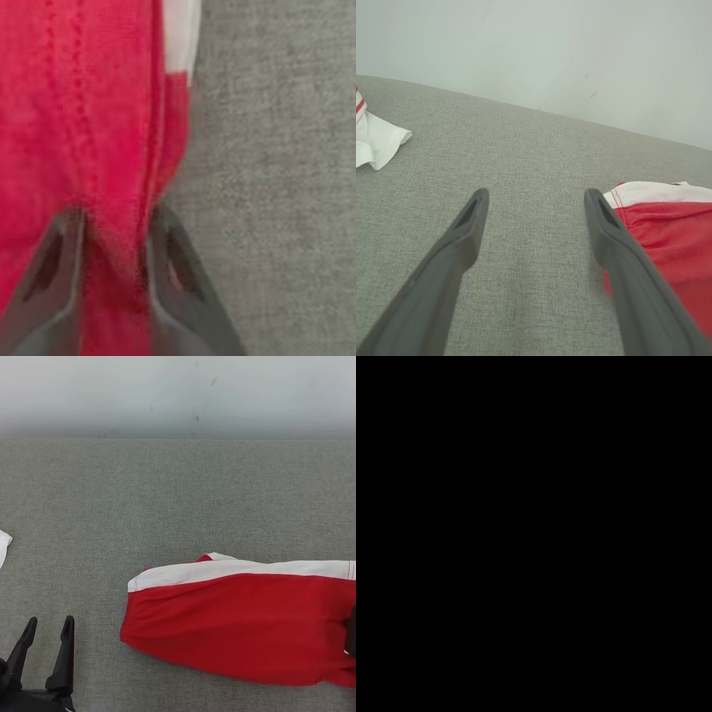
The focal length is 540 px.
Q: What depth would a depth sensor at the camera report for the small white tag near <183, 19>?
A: 93 mm
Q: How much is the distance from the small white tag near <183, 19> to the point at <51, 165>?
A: 34 mm
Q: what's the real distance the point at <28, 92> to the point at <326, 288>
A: 64 mm
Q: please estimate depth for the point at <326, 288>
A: 102 mm
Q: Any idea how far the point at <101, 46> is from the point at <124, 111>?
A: 12 mm
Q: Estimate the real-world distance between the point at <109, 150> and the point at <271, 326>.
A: 45 mm
